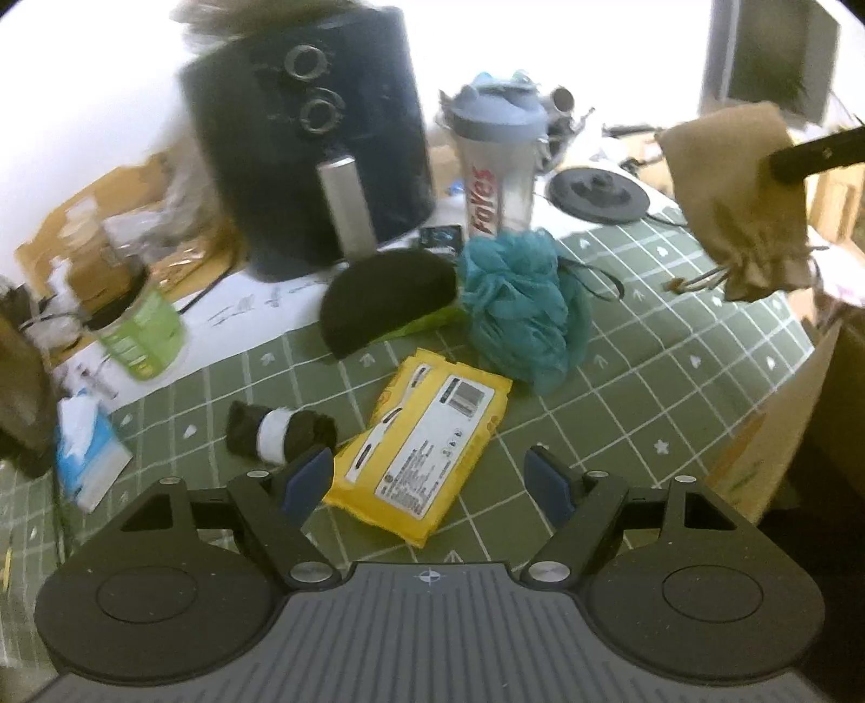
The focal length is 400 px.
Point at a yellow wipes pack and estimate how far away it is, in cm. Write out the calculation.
Location: (427, 449)
Endpoints: (372, 415), (471, 473)
Size in pixels = sqrt((471 - 372)^2 + (473 - 415)^2) = 115 px
Physical size ≈ 8.2 cm
Distance from the camera = focal length * physical size / size in pixels = 400 * 8.2 / 115 = 28.5 cm
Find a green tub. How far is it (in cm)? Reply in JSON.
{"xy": [143, 330], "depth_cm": 32.6}
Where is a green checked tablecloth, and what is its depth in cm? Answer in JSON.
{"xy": [649, 378], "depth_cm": 31.6}
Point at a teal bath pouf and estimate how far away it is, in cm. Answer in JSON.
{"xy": [519, 303], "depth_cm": 26.6}
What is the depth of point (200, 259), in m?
0.474
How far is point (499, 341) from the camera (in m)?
0.284
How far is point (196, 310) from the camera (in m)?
0.430
